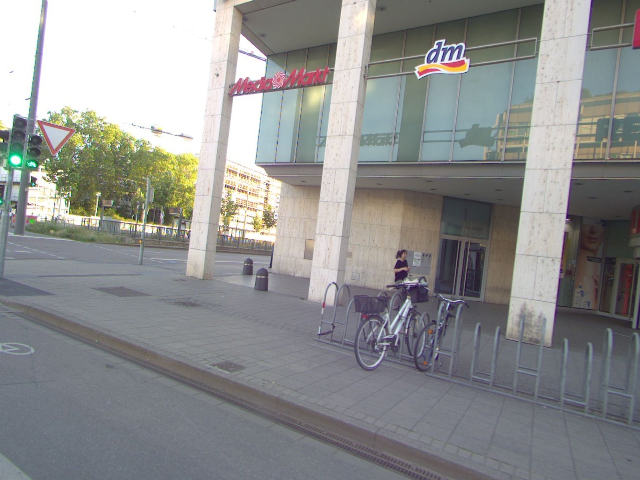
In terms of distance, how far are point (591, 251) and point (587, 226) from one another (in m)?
1.13

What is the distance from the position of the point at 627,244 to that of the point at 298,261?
14.3 meters

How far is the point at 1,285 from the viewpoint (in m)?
8.23

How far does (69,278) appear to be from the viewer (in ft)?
33.9

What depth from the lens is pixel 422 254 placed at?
1681 centimetres

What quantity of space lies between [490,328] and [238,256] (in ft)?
87.5

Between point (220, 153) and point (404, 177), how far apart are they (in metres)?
6.50

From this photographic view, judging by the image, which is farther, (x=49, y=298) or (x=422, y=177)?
(x=422, y=177)

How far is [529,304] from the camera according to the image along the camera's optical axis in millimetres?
8764

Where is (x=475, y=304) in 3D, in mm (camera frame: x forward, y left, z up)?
(15984, -6168, -2471)

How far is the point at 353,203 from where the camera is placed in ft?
37.4

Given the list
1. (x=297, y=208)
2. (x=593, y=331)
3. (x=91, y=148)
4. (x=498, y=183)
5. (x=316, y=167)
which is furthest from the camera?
(x=91, y=148)

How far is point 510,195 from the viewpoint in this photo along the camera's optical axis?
1510 centimetres

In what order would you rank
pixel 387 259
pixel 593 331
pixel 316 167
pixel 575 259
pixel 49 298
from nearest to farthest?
pixel 49 298 → pixel 593 331 → pixel 316 167 → pixel 387 259 → pixel 575 259

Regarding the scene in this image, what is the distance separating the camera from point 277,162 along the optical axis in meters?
16.3

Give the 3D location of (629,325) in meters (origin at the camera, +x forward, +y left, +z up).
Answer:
(15.20, -11.42, -3.06)

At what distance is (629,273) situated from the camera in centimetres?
1878

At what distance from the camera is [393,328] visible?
18.2ft

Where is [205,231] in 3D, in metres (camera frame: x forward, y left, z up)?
(13.48, 3.96, 0.30)

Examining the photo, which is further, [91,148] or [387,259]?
[91,148]

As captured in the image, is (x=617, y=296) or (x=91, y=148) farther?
(x=91, y=148)

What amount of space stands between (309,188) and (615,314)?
1438 cm

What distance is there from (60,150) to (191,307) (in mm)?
5018
